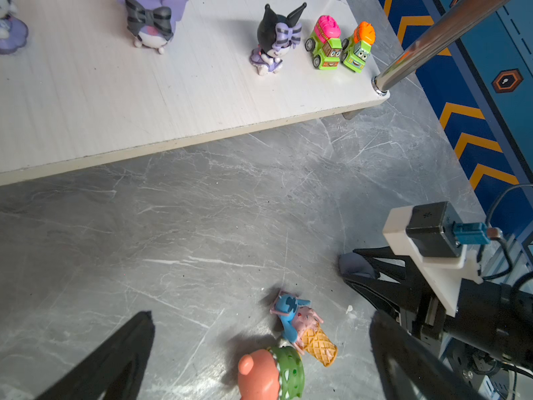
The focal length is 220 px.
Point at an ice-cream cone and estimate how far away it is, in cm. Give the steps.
Location: (317, 345)
Edge pixels: (306, 330), (332, 363)
Apparent size = sqrt((332 - 306)^2 + (363 - 330)^2) = 42 px
Actual size ≈ 4.0 cm
Depth = focal length * actual size / apparent size = 220 * 4.0 / 42 = 21.0 cm
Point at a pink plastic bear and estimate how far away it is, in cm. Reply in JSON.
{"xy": [306, 320], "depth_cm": 22.6}
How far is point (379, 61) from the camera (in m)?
0.487
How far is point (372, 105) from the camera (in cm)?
33.2
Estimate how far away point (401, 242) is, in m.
0.183
